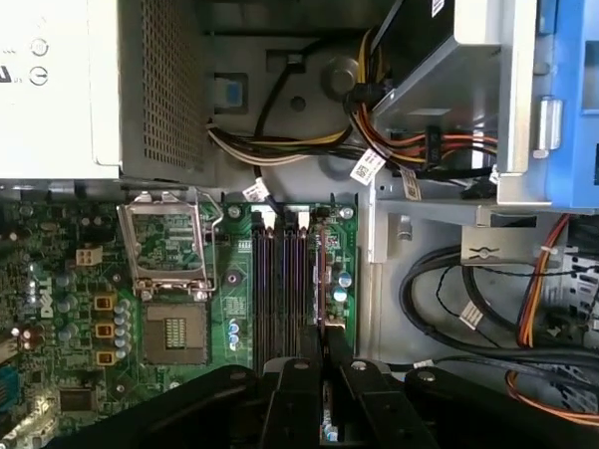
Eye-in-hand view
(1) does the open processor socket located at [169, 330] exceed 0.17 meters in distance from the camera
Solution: yes
